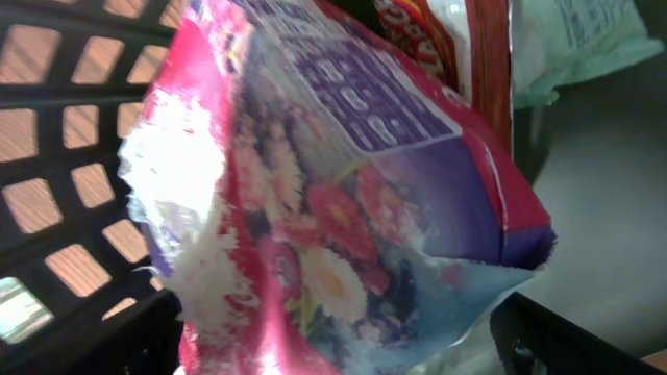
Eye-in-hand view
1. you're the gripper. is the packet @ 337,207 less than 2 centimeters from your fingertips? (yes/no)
no
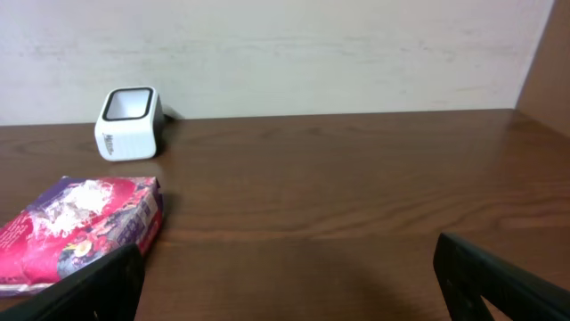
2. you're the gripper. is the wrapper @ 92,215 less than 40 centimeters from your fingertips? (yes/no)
yes
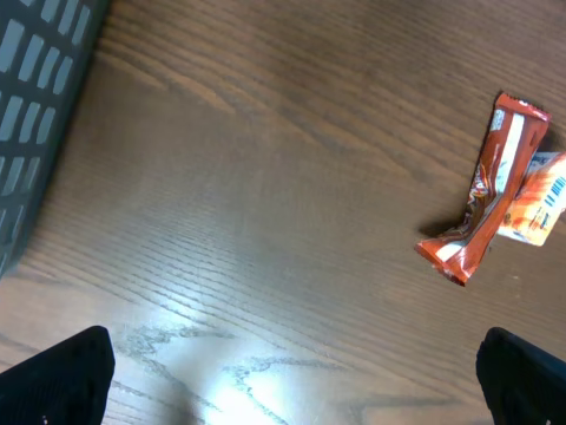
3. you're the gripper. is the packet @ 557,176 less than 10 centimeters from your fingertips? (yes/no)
no
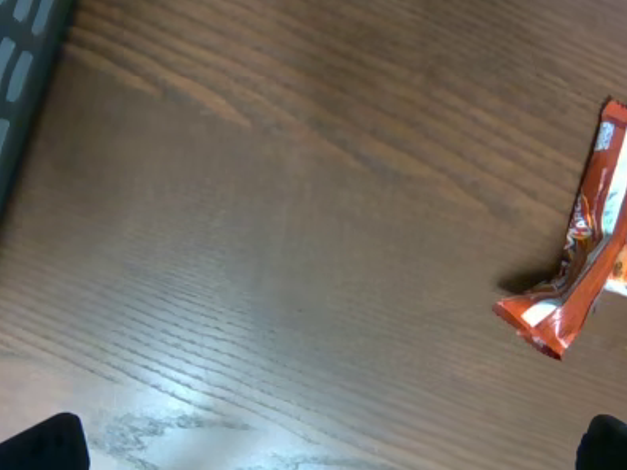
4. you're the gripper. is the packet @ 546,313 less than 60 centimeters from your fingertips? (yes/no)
yes
